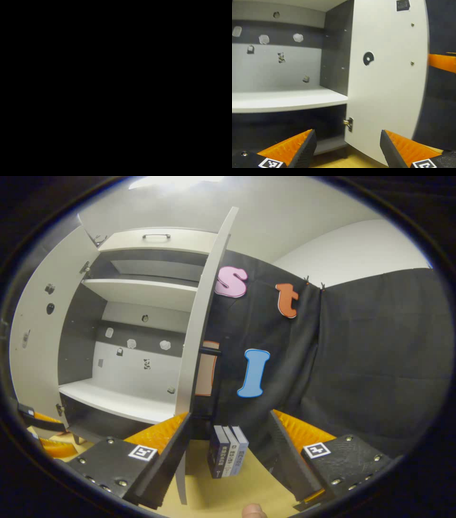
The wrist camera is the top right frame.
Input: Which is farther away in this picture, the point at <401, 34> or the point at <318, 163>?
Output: the point at <318, 163>
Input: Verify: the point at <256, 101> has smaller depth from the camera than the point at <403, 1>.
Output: no
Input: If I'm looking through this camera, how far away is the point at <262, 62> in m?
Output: 0.484 m
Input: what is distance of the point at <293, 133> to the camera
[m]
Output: 0.443 m
